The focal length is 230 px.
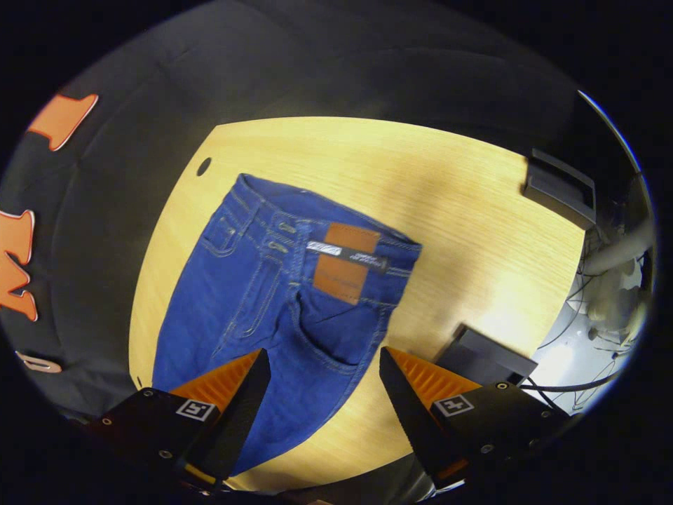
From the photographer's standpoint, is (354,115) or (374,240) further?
(354,115)

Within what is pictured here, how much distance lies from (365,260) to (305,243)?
5.6cm

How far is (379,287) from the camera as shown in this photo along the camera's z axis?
15.3 centimetres

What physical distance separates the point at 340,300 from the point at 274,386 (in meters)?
0.13

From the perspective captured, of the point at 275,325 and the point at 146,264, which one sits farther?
the point at 146,264

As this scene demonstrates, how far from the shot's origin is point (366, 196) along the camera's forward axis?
8.29 inches

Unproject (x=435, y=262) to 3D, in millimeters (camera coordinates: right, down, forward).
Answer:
(81, 9, 170)

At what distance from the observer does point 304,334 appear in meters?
0.18

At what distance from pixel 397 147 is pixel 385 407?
0.28 metres

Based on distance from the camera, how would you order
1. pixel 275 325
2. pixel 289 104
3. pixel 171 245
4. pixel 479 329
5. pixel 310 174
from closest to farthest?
pixel 479 329
pixel 275 325
pixel 310 174
pixel 171 245
pixel 289 104

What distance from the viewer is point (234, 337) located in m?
0.23

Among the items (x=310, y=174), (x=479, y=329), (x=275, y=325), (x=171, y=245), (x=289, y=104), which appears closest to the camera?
(x=479, y=329)

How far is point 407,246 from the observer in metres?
0.15

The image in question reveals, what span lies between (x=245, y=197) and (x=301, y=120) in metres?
0.16

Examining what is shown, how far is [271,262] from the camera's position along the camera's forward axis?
222 millimetres

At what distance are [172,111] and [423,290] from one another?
651 mm

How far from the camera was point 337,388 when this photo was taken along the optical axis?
0.16 meters

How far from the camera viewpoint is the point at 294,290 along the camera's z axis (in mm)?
185

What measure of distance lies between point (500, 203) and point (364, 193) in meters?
0.13

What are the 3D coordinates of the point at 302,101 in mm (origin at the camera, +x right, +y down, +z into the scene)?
(-86, -498, 505)

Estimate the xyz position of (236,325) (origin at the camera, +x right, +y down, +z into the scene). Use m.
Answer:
(-0.116, 0.097, 0.232)

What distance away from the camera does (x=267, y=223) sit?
0.25 meters
